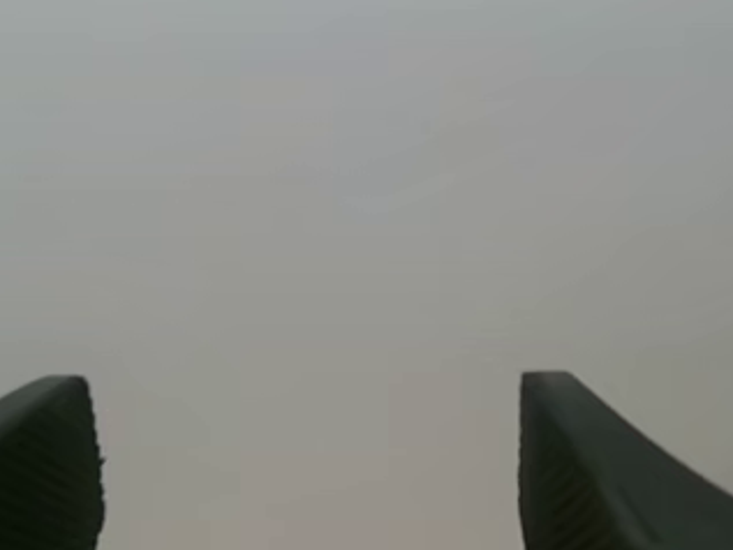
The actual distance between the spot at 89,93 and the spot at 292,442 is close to 19.3 centimetres.
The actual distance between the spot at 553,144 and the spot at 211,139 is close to 15.7 centimetres.
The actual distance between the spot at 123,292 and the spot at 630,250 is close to 24.1 centimetres.
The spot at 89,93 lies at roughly 42.6 centimetres from the camera.
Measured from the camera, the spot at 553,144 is 38.6 centimetres away.
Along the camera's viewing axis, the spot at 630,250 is 39.0 centimetres out.
